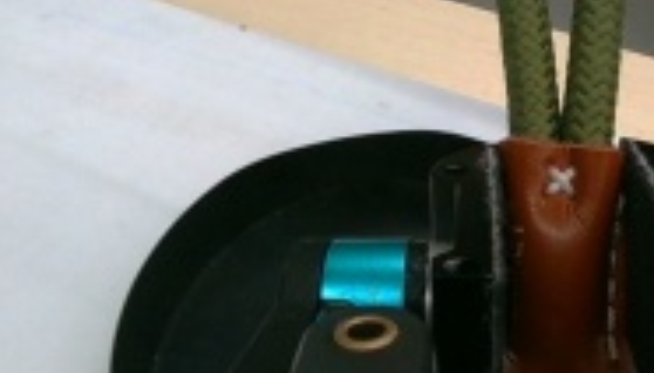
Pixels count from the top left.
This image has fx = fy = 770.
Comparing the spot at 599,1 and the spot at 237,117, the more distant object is the spot at 237,117.
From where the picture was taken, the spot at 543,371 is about 3.3 inches away.
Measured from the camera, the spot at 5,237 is 12.3 inches away.
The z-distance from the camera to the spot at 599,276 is 3.3 inches.
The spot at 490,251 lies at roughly 2.9 inches from the camera.
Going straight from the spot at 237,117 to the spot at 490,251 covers 10.6 inches.
